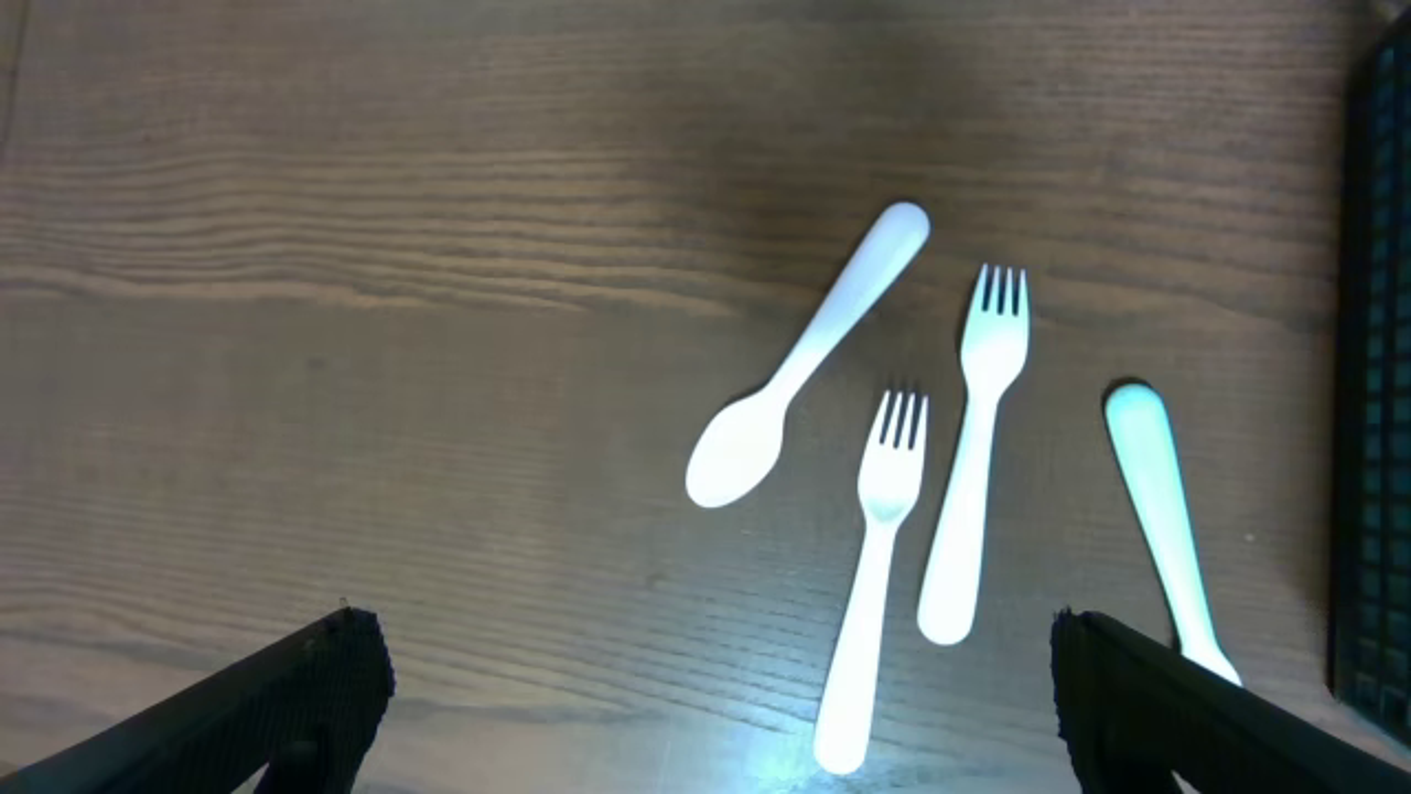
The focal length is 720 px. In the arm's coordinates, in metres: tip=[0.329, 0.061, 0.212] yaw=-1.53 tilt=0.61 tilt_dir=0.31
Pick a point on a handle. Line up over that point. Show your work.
Handle: pixel (957, 548)
Going straight down, the gripper lands at: (797, 541)
Offset right in the image: about 0.066 m
Offset up in the image: about -0.001 m
Image right, in the arm's axes = (cos(yaw), sin(yaw)) = (cos(-1.53), sin(-1.53)) = (0.041, -0.999)
Image up, in the arm's axes = (-sin(yaw), cos(yaw)) = (0.999, 0.041)
Move = offset right * image right + offset up * image up = 0.066 * (0.041, -0.999) + (-0.001) * (0.999, 0.041) = (0.002, -0.066) m
Goal = tip + move = (0.329, 0.061) + (0.002, -0.066) = (0.331, -0.005) m
Length of the move = sqrt(0.002^2 + (-0.066)^2) = 0.066 m
Lined up before moving (within 0.02 m)? 0.066 >= 0.02, so no
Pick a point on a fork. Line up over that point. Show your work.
Fork: pixel (997, 323)
Going straight down, the gripper lands at: (797, 541)
Offset right in the image: about 0.084 m
Offset up in the image: about 0.093 m
Image right, in the arm's axes = (cos(yaw), sin(yaw)) = (cos(-1.53), sin(-1.53)) = (0.041, -0.999)
Image up, in the arm's axes = (-sin(yaw), cos(yaw)) = (0.999, 0.041)
Move = offset right * image right + offset up * image up = 0.084 * (0.041, -0.999) + 0.093 * (0.999, 0.041) = (0.096, -0.080) m
Goal = tip + move = (0.329, 0.061) + (0.096, -0.080) = (0.425, -0.019) m
Length of the move = sqrt(0.096^2 + (-0.080)^2) = 0.125 m
Lined up before moving (within 0.02 m)? 0.125 >= 0.02, so no
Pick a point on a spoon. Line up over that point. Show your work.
Spoon: pixel (741, 440)
Going straight down, the gripper lands at: (797, 541)
Offset right in the image: about -0.024 m
Offset up in the image: about 0.044 m
Image right, in the arm's axes = (cos(yaw), sin(yaw)) = (cos(-1.53), sin(-1.53)) = (0.041, -0.999)
Image up, in the arm's axes = (-sin(yaw), cos(yaw)) = (0.999, 0.041)
Move = offset right * image right + offset up * image up = -0.024 * (0.041, -0.999) + 0.044 * (0.999, 0.041) = (0.043, 0.026) m
Goal = tip + move = (0.329, 0.061) + (0.043, 0.026) = (0.372, 0.087) m
Length of the move = sqrt(0.043^2 + 0.026^2) = 0.050 m
Lined up before moving (within 0.02 m)? 0.050 >= 0.02, so no
